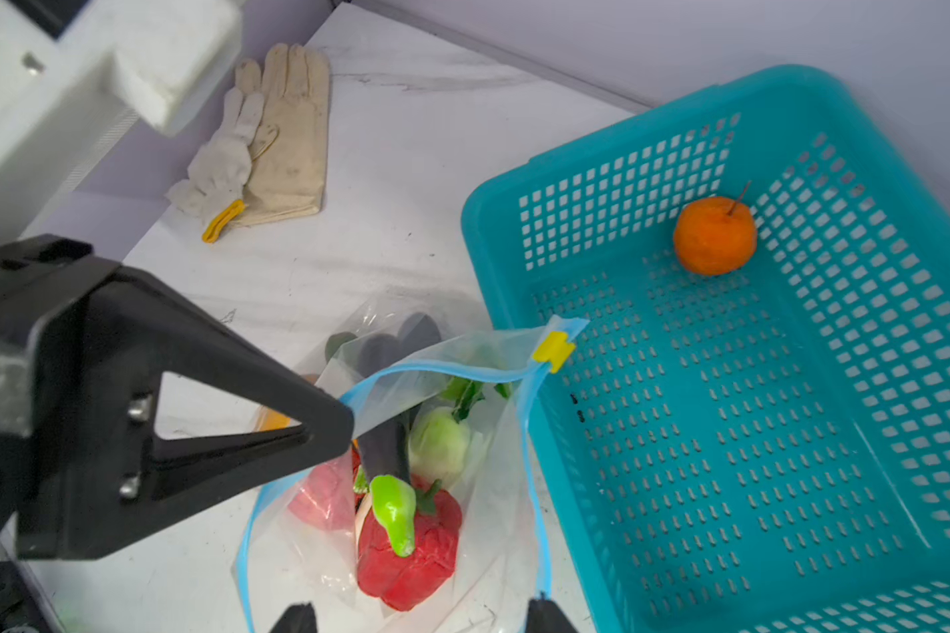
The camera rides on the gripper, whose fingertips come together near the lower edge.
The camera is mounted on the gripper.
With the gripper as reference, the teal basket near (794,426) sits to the right.
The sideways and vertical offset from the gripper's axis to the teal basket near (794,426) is 28.6 centimeters to the right and 10.0 centimeters down.
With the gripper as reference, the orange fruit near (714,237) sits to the right.
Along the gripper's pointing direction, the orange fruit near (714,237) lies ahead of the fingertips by 29.1 centimeters.
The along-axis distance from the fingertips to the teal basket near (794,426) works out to 21.6 centimeters.
